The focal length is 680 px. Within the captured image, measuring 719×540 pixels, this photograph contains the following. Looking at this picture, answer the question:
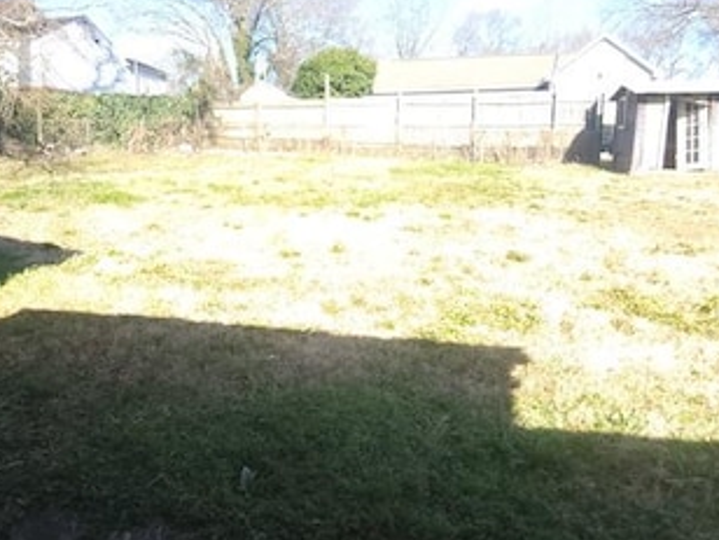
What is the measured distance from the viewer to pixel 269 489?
2495 mm

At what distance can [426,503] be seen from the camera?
7.95ft

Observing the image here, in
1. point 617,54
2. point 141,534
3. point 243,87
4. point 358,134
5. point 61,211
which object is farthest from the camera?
point 617,54

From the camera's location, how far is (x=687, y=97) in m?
12.5

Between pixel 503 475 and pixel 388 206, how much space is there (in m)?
6.18

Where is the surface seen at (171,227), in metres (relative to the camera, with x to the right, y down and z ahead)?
(-2.11, -0.47, 7.46)

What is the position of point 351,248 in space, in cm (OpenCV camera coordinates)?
(-10, -20, 655)

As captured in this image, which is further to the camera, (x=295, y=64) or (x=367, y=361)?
(x=295, y=64)

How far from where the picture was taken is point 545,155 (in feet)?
47.2

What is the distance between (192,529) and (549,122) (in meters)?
13.6

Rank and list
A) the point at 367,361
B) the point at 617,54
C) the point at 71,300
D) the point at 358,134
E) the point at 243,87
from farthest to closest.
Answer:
the point at 617,54 > the point at 243,87 > the point at 358,134 > the point at 71,300 > the point at 367,361

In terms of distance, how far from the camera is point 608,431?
3032 mm

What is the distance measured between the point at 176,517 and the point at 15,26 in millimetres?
13112

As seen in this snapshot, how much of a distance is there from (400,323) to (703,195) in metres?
7.06

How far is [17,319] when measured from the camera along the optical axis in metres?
4.50

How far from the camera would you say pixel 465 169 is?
12.1 m

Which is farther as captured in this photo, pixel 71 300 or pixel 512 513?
pixel 71 300

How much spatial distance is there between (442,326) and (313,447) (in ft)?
6.11

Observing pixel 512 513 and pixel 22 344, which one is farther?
pixel 22 344

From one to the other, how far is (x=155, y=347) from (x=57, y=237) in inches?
147

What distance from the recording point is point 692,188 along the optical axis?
413 inches

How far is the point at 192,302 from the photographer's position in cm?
495

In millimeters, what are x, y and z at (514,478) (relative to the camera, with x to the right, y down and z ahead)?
(579, 787, 2627)
